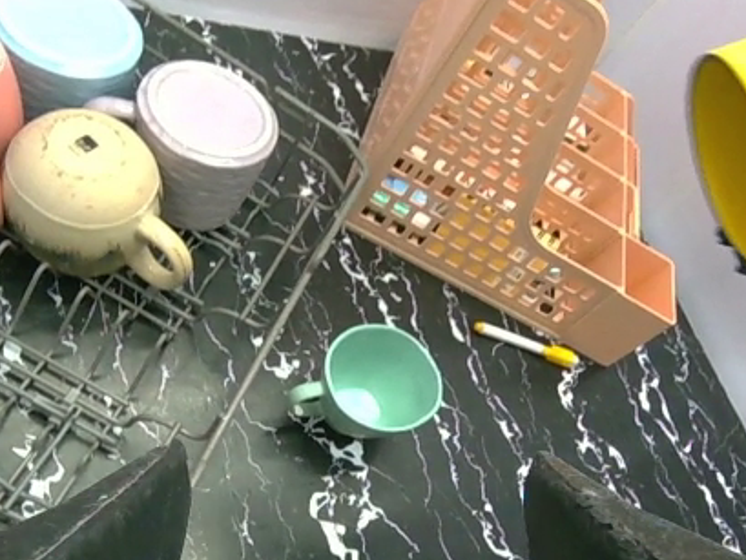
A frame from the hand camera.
If you removed whichever of the pale teal ceramic cup near <382, 387> or the cream mug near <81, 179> is further right in the image, which would remain? Answer in JSON.
Answer:
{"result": "the cream mug"}
Splitting the photo down the middle, which half would be safe to throw away if the cream mug is needed, left or right? Answer in JSON.
Answer:
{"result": "right"}
Camera's view: is leftward or rightward the way to push the small teal ceramic cup near <73, 41> so it ends up touching the pale teal ceramic cup near <382, 387>? Answer in JSON.
Answer:
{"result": "rightward"}
